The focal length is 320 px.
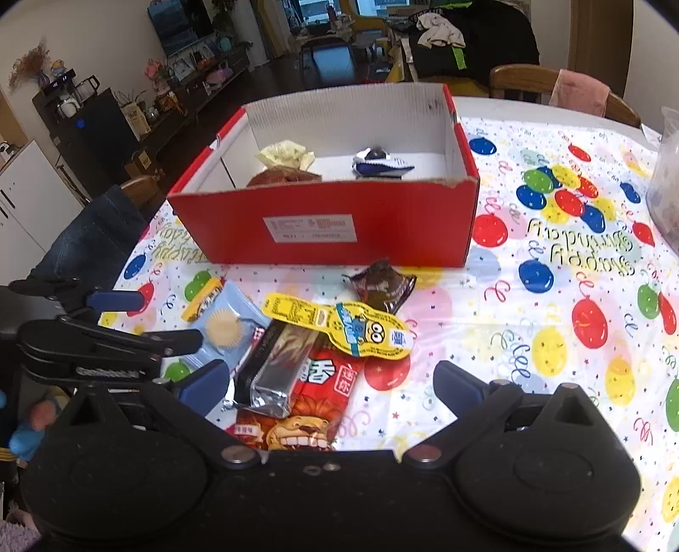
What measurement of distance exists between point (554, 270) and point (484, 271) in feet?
0.258

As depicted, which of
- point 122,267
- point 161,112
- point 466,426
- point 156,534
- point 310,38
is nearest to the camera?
point 156,534

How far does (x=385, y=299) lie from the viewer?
0.856ft

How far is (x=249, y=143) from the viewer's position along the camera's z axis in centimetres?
41.0

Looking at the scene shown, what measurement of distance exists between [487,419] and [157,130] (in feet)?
9.506

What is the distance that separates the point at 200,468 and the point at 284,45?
5131mm

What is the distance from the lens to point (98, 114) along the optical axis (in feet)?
4.833

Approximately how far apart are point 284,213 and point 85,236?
492mm

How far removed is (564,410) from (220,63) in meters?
4.179

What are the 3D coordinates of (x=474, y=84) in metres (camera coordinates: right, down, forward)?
(0.867, -1.256, 1.502)

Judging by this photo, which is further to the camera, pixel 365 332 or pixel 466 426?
pixel 365 332

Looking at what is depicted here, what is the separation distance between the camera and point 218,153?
0.340m

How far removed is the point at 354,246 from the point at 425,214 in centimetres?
7.5

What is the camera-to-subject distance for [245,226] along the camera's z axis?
0.286 metres

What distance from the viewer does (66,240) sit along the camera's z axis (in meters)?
0.444

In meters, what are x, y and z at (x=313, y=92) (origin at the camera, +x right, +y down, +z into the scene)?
(-0.026, -0.259, 0.359)

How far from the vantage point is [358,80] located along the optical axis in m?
2.490

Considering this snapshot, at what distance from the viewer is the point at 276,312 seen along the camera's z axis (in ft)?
0.789

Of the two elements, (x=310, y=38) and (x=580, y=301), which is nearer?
(x=580, y=301)

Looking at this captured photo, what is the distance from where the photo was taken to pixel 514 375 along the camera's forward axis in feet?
0.718

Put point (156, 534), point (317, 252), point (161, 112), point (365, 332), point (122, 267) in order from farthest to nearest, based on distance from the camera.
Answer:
point (161, 112) > point (122, 267) > point (317, 252) > point (365, 332) > point (156, 534)

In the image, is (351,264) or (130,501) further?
(351,264)

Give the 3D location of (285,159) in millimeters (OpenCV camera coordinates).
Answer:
(-61, -166, 380)
